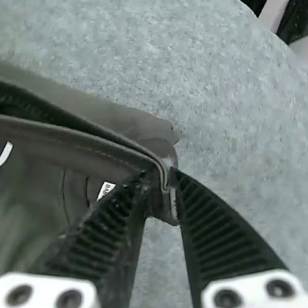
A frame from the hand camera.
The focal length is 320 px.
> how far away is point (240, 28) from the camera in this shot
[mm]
345 millimeters
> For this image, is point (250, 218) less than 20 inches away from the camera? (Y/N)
Y
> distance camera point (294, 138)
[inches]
14.3 inches
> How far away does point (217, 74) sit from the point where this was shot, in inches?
13.1 inches
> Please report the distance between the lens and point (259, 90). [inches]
13.8 inches
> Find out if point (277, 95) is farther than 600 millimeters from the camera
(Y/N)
N
